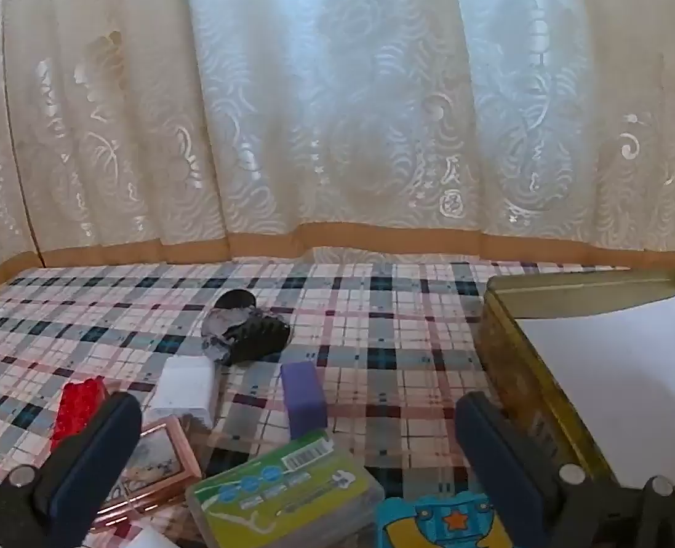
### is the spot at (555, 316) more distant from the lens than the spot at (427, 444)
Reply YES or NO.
YES

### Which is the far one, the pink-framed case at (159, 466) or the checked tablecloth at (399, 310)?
checked tablecloth

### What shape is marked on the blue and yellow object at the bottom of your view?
An orange star

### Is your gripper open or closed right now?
It is open.

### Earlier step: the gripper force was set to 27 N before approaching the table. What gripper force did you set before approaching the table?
27 N

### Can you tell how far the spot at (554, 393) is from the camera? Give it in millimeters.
158

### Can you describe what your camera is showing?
Several small objects, including a red item, a white block, a purple block and a green-labelled box, sit on a plaid cloth in front of a pale curtain, with a gold-edged container on the right.

